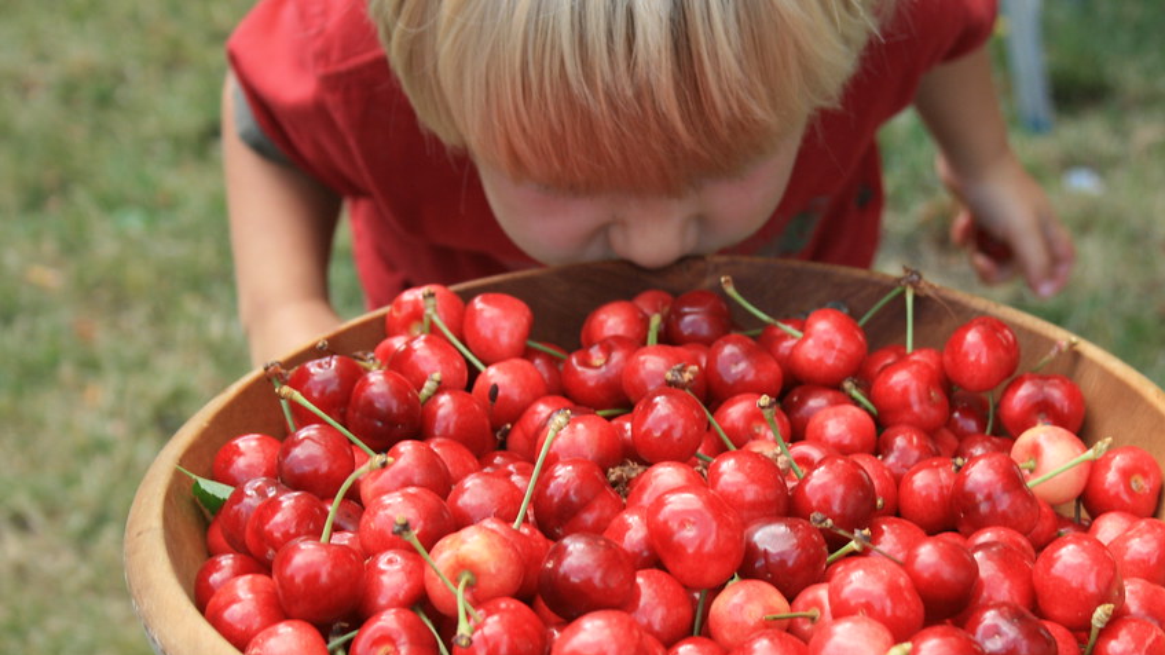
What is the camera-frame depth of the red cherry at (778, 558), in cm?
52.0
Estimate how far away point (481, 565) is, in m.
0.499
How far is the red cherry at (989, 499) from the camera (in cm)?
53.4
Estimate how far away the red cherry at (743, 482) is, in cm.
53.8
